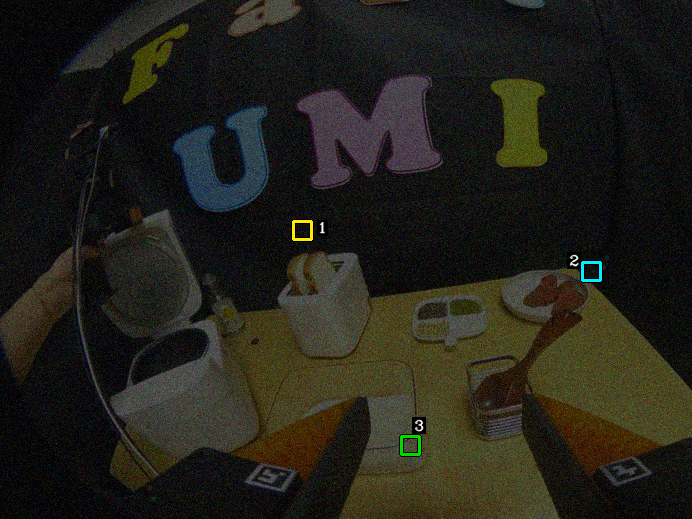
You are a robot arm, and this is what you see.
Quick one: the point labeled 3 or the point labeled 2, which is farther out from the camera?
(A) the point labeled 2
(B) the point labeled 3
(A)
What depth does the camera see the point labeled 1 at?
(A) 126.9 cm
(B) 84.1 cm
(B)
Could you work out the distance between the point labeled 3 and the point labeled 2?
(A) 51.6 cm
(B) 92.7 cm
(B)
